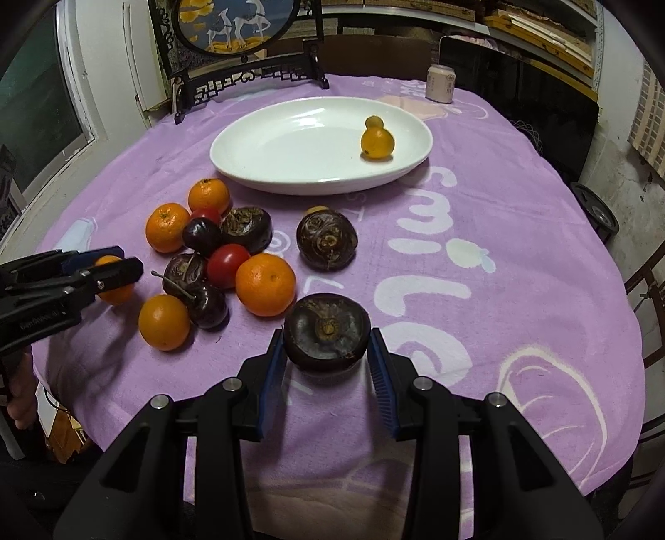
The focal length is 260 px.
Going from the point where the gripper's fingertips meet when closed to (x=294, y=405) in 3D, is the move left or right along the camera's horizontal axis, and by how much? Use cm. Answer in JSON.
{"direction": "left", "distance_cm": 2.0}

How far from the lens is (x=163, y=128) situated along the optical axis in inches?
17.73

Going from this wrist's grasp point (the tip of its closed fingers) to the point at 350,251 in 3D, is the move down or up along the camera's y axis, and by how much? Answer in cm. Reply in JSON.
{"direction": "up", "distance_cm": 5.0}

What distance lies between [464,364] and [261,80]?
0.719 metres

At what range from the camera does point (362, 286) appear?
0.170m

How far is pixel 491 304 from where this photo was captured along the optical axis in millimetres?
150

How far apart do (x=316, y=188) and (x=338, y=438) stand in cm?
17.1

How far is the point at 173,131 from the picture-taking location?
0.424 m

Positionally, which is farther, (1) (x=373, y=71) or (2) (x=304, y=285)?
(1) (x=373, y=71)

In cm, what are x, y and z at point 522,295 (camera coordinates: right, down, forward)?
(14.3, 1.8, 15.0)

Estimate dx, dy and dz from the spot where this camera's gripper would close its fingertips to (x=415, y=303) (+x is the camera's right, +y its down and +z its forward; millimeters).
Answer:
(54, -16, 29)

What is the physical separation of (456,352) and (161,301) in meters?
0.183

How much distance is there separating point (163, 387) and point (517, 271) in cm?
26.7

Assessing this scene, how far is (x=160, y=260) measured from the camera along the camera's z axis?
0.189 meters

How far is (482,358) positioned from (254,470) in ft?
0.469

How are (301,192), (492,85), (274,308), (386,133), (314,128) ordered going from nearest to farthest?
(274,308) < (301,192) < (386,133) < (314,128) < (492,85)

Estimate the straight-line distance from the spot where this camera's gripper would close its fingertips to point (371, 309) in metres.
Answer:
0.041

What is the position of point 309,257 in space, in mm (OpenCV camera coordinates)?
(-14, -9, 168)

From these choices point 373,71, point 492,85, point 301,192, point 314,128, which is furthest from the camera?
point 492,85

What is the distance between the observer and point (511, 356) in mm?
122

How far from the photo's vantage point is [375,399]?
4.78 inches

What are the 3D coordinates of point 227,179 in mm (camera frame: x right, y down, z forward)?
(-114, -102, 255)

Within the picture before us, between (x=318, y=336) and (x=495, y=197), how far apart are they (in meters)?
0.235

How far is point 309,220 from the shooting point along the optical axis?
164 mm

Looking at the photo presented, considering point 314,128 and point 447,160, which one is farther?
point 314,128

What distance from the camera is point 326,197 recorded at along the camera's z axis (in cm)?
22.6

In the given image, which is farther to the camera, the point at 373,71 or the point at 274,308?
the point at 373,71
